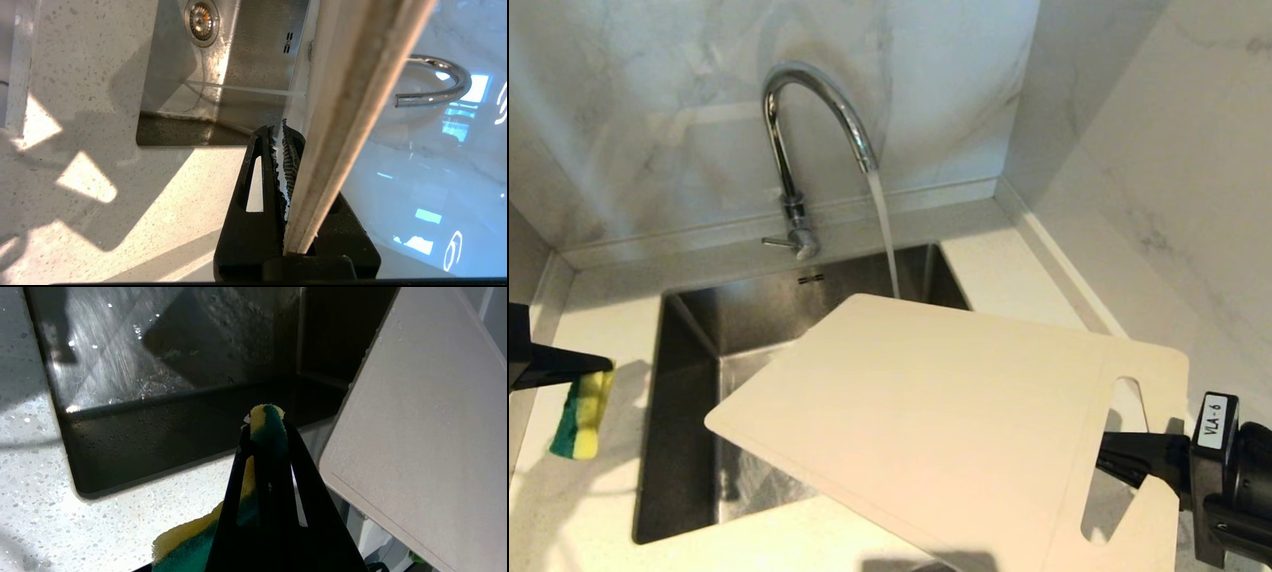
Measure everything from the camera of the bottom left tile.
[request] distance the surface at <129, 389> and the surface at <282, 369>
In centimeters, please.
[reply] 32.4
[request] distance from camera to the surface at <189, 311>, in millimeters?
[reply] 518
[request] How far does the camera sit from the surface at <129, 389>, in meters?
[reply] 0.477
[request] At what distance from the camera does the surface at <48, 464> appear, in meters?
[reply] 0.243
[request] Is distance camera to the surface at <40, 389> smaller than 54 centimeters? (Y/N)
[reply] Y.
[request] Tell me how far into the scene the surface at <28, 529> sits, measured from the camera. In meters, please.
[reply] 0.245
